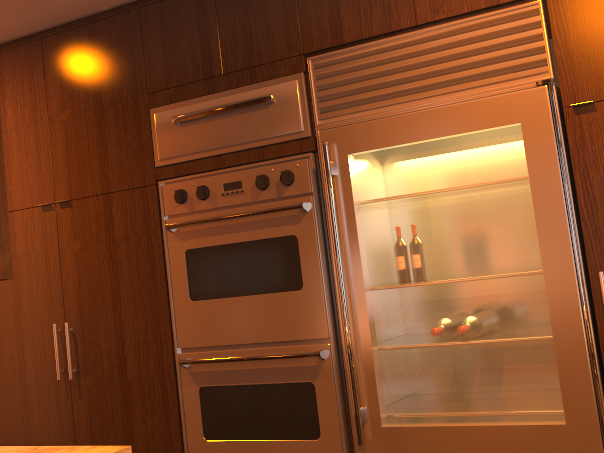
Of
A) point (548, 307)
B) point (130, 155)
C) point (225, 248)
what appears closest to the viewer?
point (548, 307)

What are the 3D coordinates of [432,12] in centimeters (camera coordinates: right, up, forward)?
(48, 78, 321)

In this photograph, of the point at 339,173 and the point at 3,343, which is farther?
the point at 3,343

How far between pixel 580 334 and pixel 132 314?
188 cm

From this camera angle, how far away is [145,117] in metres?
3.84

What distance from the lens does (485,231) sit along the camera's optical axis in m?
3.13

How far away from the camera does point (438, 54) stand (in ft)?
10.5

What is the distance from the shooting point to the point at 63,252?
4067 mm

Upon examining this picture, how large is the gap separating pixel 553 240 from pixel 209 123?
1465 mm

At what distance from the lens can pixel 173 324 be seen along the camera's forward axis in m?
3.76

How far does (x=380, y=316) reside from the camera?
3.33m

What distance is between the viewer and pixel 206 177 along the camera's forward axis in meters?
3.67

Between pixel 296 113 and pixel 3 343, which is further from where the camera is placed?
pixel 3 343

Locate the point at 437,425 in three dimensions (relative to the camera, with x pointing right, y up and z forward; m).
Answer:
(0.48, -0.70, 3.21)

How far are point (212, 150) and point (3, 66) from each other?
1.32m

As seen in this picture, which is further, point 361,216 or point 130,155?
point 130,155

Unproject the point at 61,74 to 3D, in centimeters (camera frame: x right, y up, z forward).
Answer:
(-112, 71, 407)

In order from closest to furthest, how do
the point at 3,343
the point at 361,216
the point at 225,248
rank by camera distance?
the point at 361,216 < the point at 225,248 < the point at 3,343

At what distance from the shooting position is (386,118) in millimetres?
3275

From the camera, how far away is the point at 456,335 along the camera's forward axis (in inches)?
126

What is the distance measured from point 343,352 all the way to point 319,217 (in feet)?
1.70

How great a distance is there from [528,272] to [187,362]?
144 centimetres

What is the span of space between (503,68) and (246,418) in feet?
5.53
